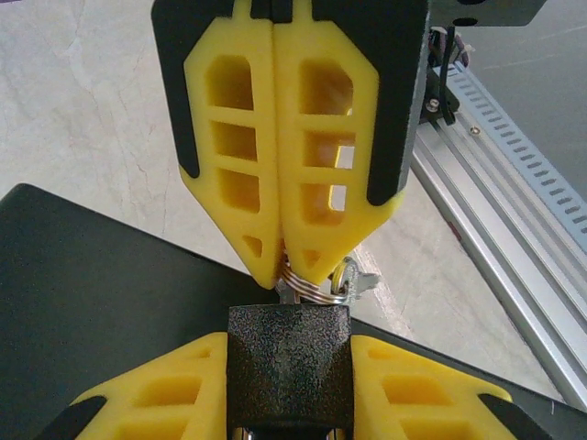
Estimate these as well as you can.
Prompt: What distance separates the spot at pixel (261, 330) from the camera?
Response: 0.086m

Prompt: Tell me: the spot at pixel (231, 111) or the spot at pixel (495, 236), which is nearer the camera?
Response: the spot at pixel (231, 111)

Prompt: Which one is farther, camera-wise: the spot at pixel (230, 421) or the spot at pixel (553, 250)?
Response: the spot at pixel (553, 250)

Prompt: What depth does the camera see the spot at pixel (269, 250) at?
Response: 0.088m

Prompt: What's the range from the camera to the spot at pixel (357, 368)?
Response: 0.077m

